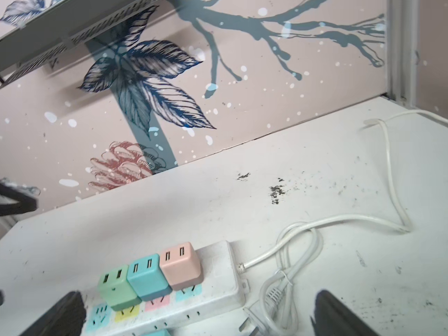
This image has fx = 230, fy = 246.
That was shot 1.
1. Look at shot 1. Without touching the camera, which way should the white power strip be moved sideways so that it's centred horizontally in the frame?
right
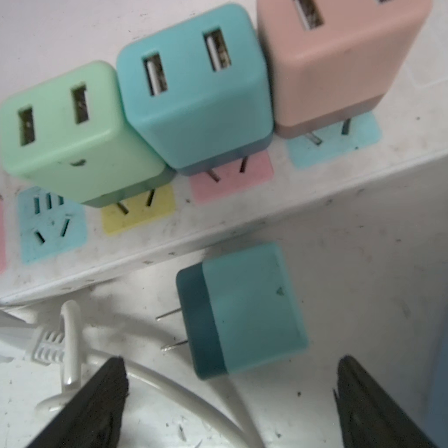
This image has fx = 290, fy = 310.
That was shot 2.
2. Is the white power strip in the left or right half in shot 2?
right
